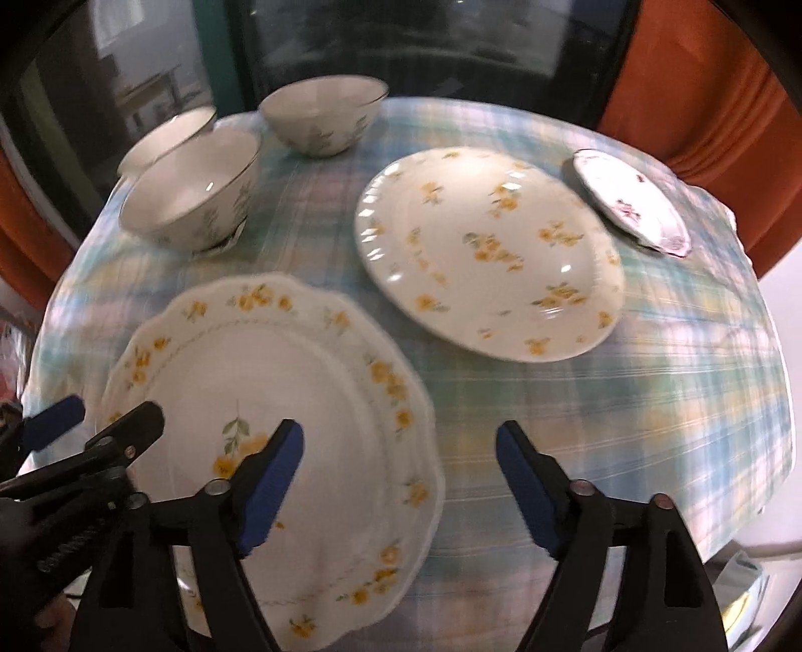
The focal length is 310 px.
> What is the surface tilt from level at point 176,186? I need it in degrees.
61
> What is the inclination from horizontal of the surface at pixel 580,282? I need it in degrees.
43
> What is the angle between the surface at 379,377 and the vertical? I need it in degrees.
43
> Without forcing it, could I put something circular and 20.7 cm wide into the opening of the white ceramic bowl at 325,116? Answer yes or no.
No
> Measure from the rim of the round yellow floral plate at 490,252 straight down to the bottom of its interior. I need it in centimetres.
2.8
